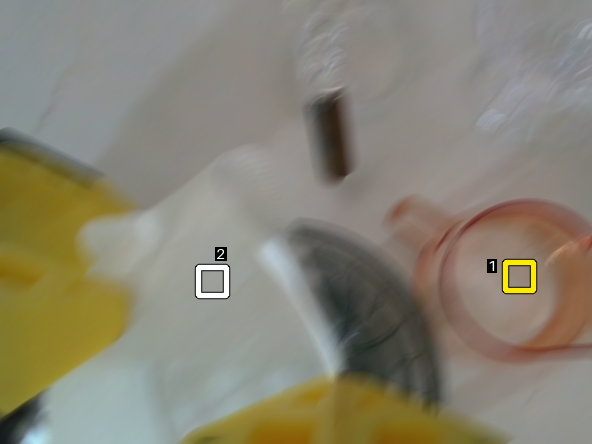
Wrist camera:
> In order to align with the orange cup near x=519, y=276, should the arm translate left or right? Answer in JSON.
{"answer": "right"}
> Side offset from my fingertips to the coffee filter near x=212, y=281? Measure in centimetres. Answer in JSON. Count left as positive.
{"left_cm": 3.8}
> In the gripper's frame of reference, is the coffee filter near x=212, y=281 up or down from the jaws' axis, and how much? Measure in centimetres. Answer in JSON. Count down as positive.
{"down_cm": -0.9}
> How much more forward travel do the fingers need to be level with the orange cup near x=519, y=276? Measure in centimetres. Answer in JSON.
{"answer_cm": 17.5}
